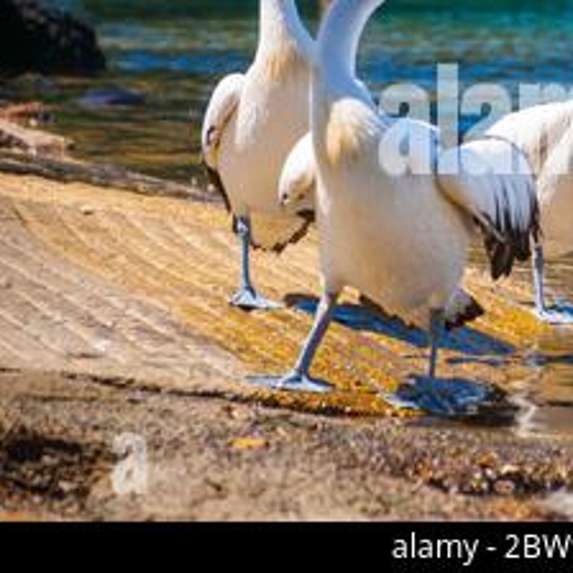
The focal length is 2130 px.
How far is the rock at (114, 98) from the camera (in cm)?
1211.7
